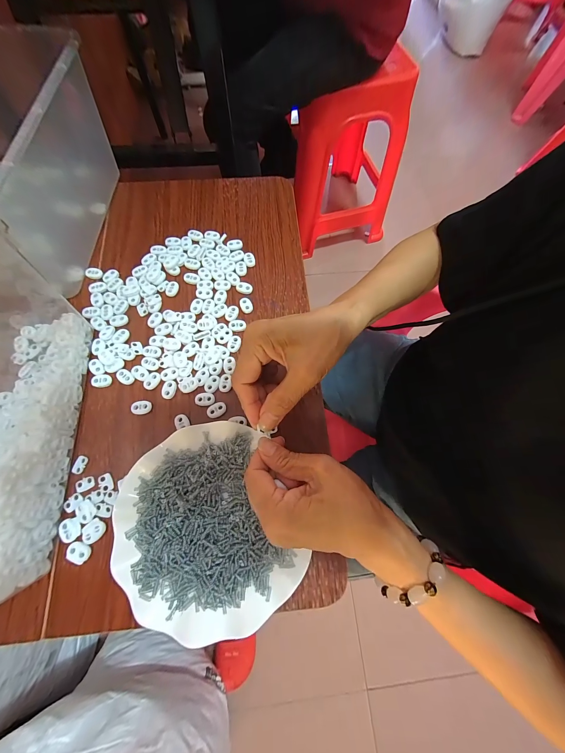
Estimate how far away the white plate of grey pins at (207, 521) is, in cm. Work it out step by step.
Endpoints: (209, 423), (209, 646)
Real span ≈ 22.4 cm
Apparent span = 646 − 423 = 223 px
Focal length ≈ 270 px
Distance from the camera = focal length × real span ÷ apparent span = 270 × 22.4 ÷ 223 = 27.1 cm
